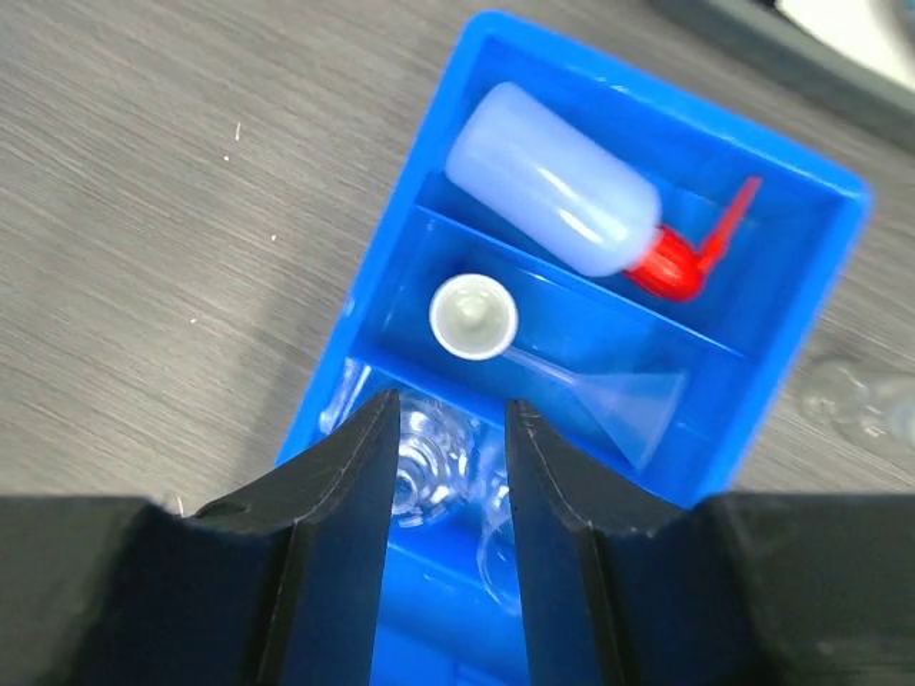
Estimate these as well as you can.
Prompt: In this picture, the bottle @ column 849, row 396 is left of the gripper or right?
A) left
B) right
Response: B

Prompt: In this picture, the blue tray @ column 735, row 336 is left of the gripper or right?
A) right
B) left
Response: A

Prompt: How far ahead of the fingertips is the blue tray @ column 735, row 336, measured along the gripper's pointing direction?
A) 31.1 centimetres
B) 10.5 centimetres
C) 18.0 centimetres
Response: B

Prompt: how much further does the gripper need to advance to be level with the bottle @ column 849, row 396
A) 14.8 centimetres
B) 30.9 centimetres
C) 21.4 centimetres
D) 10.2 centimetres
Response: D

